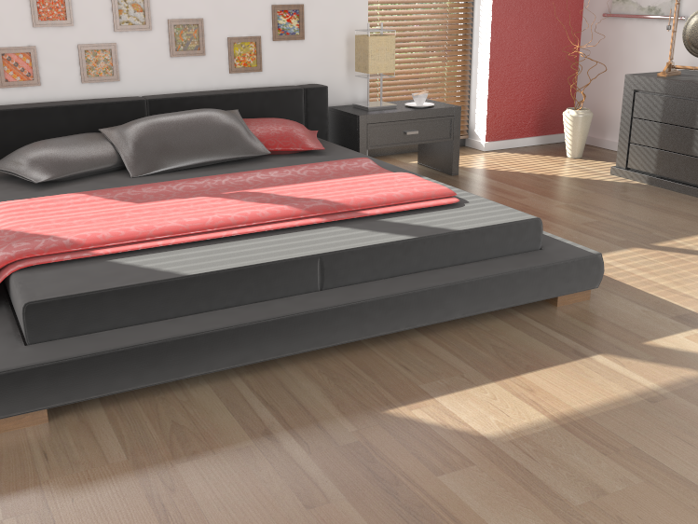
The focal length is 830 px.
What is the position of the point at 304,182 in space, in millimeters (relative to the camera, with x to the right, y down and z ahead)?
(-192, -341, 3531)

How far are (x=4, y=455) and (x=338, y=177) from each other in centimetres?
192

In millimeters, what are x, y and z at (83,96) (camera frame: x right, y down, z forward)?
(-1421, -885, 4399)

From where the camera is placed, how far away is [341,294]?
268 centimetres

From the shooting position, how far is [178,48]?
456 cm

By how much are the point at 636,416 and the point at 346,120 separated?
2961mm

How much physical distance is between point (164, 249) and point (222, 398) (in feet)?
1.99

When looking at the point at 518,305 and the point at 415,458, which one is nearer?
the point at 415,458

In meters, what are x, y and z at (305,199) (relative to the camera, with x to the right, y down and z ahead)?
(-0.17, -0.24, 3.14)

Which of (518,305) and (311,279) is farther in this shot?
(518,305)

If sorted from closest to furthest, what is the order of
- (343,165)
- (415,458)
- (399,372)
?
(415,458) < (399,372) < (343,165)

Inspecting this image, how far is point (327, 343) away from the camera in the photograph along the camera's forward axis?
8.57 feet

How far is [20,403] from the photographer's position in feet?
7.21

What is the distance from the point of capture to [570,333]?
2843mm

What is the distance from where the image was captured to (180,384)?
8.17 feet

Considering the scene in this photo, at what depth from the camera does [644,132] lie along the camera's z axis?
16.0 feet

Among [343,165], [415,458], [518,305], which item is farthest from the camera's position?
[343,165]

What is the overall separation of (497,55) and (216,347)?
3920 mm

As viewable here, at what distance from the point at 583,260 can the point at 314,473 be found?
147 cm

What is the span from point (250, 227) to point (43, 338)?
85 cm

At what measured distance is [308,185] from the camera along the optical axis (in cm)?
338

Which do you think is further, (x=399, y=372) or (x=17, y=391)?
(x=399, y=372)

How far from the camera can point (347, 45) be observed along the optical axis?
16.5 ft
